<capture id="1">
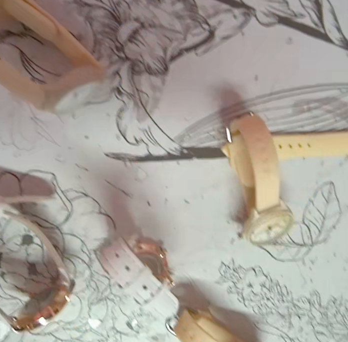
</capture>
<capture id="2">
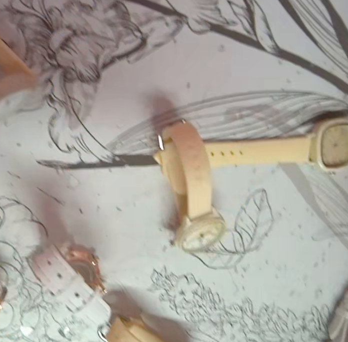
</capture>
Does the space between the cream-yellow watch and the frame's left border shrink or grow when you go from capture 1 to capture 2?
shrink
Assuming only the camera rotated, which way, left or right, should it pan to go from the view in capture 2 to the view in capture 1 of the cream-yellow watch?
left
